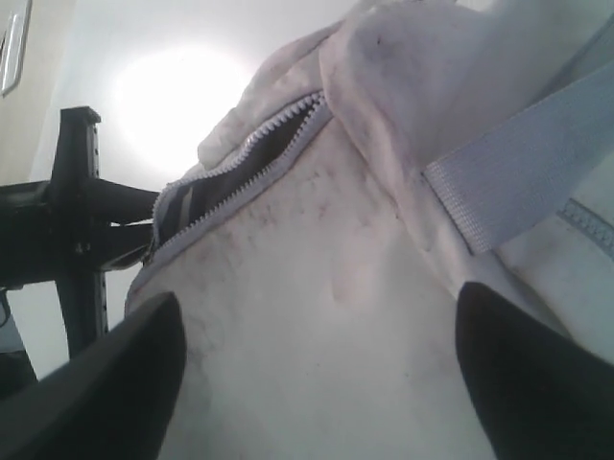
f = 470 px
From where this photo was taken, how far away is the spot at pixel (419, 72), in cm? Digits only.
20.5

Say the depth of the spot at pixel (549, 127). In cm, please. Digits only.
18.6

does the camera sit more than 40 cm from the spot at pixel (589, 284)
no

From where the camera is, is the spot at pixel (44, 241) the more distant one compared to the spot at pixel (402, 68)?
yes

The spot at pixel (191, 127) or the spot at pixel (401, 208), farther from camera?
spot at pixel (191, 127)

